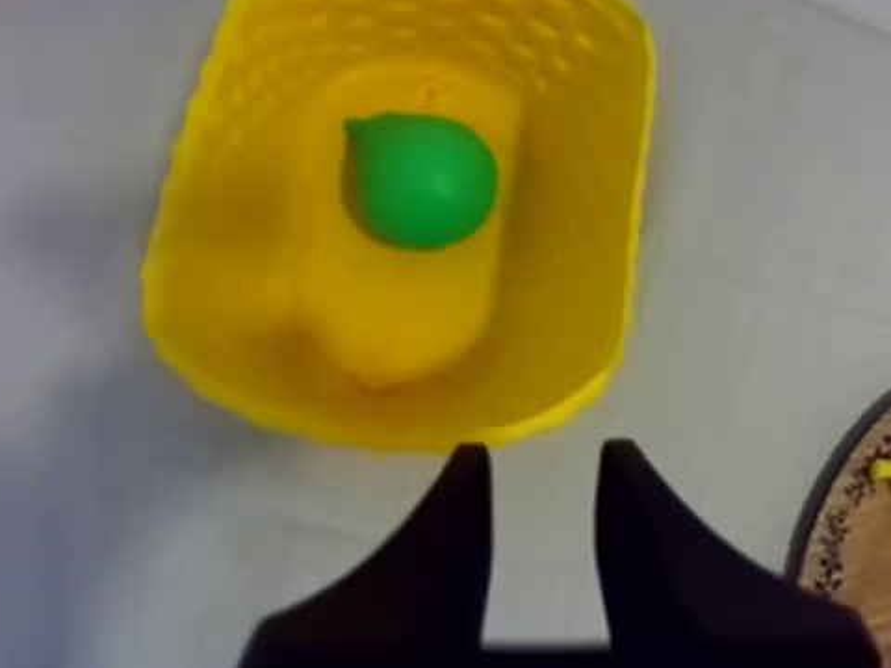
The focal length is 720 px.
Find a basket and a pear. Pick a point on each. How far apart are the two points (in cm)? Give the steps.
Basket: pixel (208, 279), depth ≈ 29.1 cm
Pear: pixel (420, 179), depth ≈ 34.6 cm
Offset in the image plane ≈ 10.1 cm
Depth offset = 34.6 - 29.1 = 5.5 cm
Distance = √(offset in the image plane² + depth offset²) = √(10.1² + 5.5²) = 11.5 cm
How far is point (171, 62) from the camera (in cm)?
37.4
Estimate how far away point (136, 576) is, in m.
0.334
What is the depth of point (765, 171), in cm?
42.8
